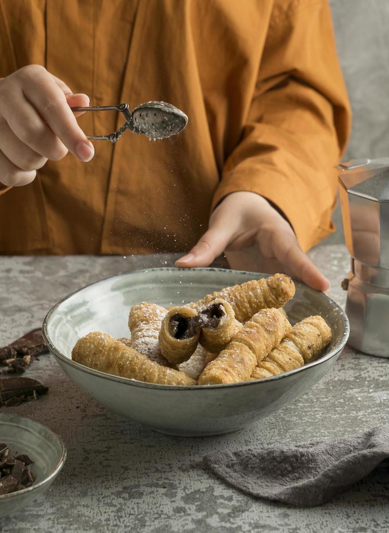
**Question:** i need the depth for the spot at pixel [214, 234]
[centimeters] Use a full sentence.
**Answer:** In camera coordinates, the spot at pixel [214, 234] has a depth of 98.5 centimetres.

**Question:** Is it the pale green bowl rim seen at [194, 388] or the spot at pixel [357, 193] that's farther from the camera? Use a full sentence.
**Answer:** Of the two, the pale green bowl rim seen at [194, 388] and the spot at pixel [357, 193], the farther is the spot at pixel [357, 193].

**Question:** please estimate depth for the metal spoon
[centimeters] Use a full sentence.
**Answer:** The image puts the metal spoon at a depth of 78.2 centimetres.

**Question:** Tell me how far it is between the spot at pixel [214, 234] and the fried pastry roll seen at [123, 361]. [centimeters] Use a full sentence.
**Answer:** The distance separating the spot at pixel [214, 234] and the fried pastry roll seen at [123, 361] is roughly 32.2 centimetres.

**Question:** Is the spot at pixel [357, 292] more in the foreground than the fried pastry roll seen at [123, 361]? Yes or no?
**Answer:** No

